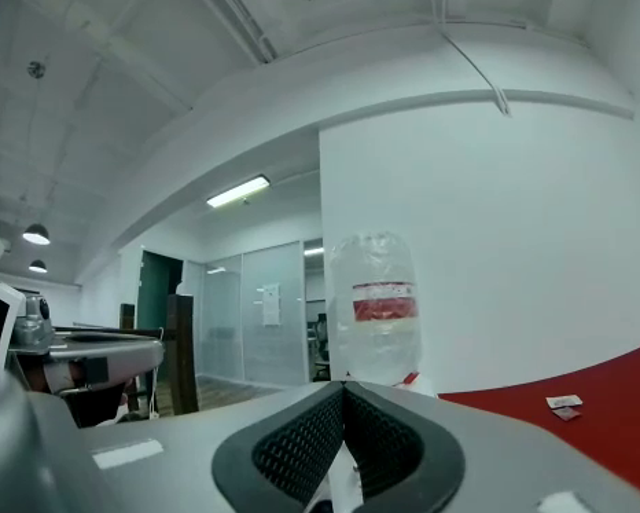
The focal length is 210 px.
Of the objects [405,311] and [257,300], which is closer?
[405,311]

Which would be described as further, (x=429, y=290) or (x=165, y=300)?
(x=165, y=300)

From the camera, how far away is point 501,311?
580 millimetres

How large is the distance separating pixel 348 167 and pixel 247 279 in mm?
3029

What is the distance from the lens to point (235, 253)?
3.740 metres

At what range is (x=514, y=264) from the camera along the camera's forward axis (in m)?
0.596

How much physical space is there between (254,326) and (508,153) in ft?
11.889

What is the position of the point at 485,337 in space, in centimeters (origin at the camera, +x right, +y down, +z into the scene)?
(60.6, 29.2, 58.5)

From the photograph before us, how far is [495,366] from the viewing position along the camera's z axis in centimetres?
54.1

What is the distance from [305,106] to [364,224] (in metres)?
0.917

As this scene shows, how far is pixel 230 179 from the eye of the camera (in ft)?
5.041

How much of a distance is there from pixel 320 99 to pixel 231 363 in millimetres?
3908

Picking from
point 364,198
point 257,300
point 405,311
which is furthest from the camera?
point 257,300

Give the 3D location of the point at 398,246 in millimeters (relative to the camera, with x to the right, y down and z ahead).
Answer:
(221, -29, 556)

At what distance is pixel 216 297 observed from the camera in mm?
3794

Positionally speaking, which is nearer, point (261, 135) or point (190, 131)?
point (261, 135)

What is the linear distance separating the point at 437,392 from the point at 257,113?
6.469 feet

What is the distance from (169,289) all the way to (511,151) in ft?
16.638

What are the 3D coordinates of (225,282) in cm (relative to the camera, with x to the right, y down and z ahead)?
(-177.4, 46.7, 376.6)

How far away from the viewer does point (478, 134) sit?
76.1 centimetres

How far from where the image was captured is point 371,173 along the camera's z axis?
930mm

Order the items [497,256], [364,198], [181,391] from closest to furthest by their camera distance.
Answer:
[497,256] < [364,198] < [181,391]

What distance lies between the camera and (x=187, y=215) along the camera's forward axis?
3740 mm
